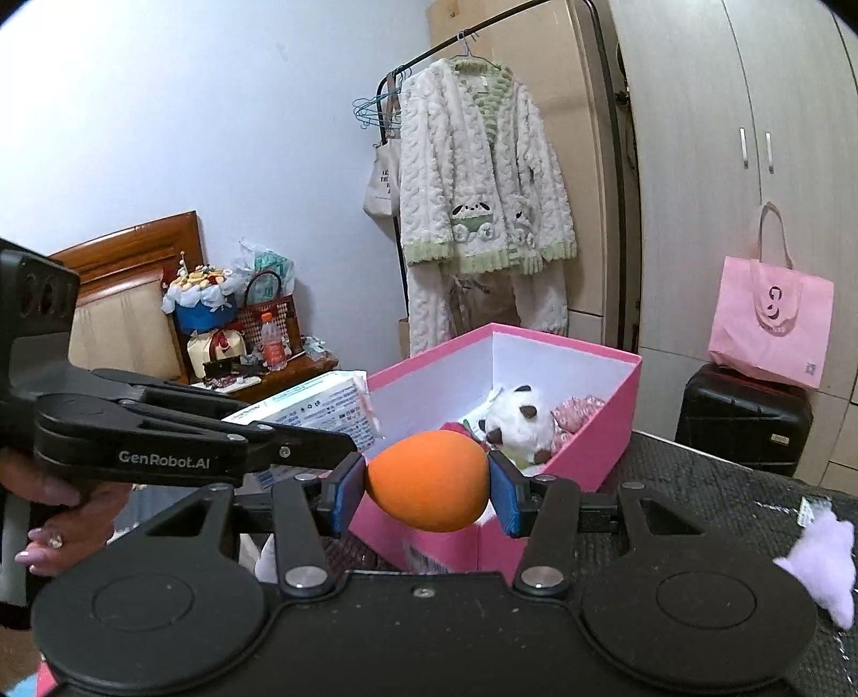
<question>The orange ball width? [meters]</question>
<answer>about 0.04 m</answer>
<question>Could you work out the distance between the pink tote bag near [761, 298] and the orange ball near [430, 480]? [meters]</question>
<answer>about 0.97 m</answer>
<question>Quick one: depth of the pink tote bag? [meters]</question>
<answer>about 0.67 m</answer>
